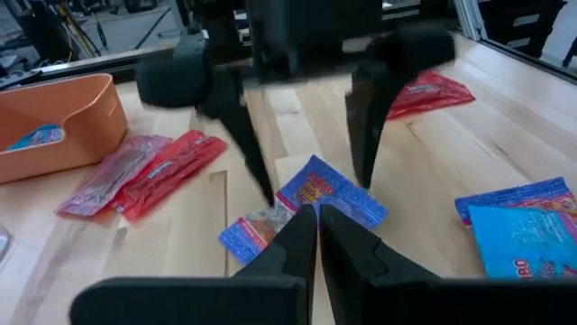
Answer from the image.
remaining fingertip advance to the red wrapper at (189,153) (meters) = 0.17
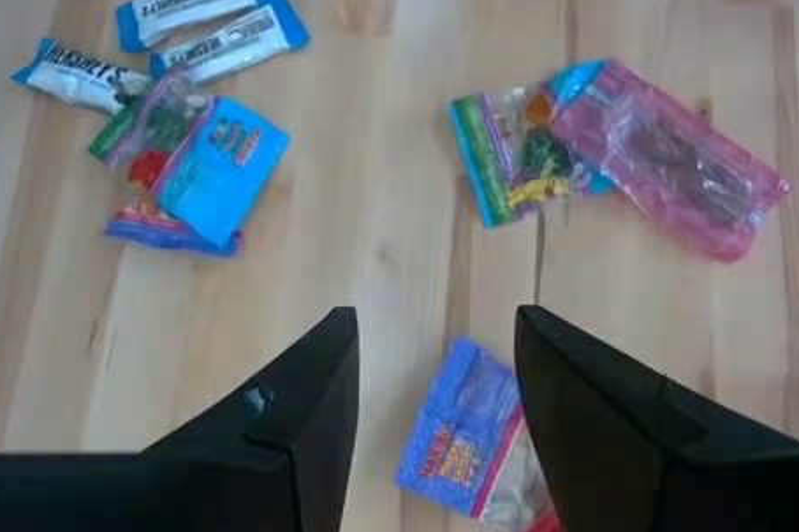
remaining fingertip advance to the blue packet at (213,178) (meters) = 0.20
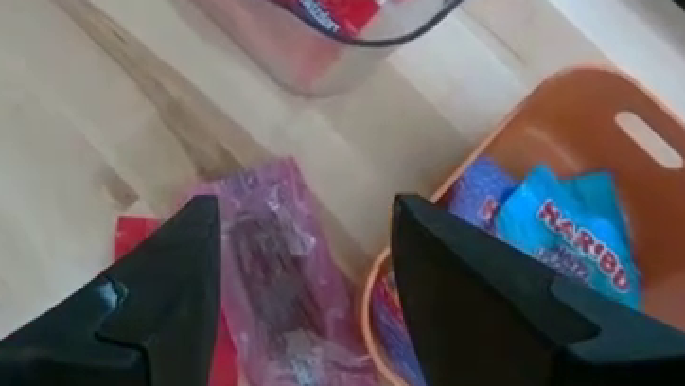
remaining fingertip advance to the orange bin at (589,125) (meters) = 0.16
